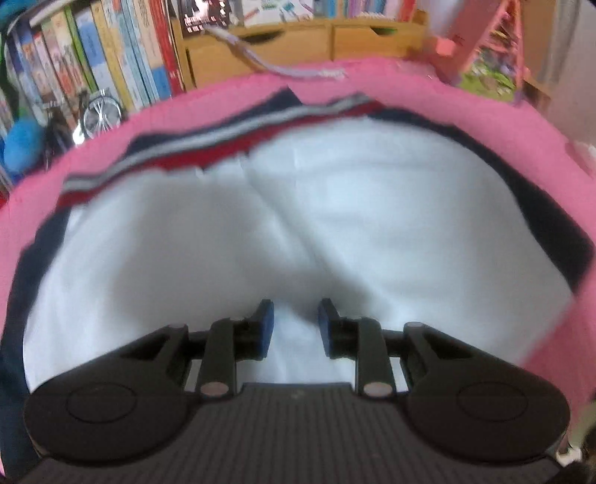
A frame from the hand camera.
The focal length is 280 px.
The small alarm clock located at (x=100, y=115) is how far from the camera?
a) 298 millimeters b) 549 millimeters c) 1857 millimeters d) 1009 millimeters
a) 298 millimeters
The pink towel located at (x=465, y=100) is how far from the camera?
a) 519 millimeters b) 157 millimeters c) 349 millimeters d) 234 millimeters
c) 349 millimeters
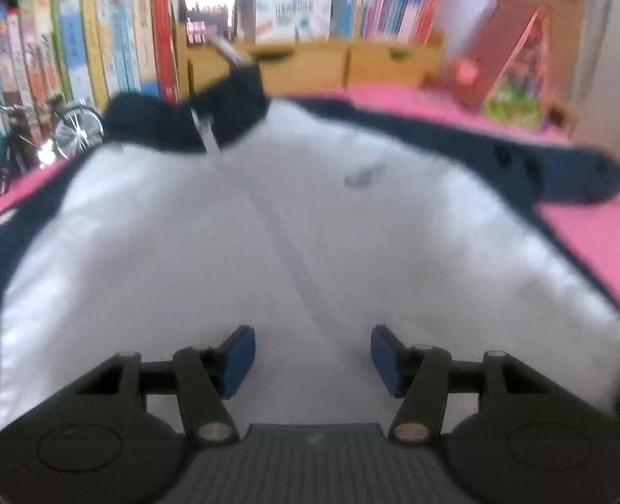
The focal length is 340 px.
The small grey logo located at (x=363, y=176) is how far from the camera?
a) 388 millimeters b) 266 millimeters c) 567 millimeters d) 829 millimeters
b) 266 millimeters
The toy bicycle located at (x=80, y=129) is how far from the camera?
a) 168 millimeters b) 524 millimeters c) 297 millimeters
c) 297 millimeters
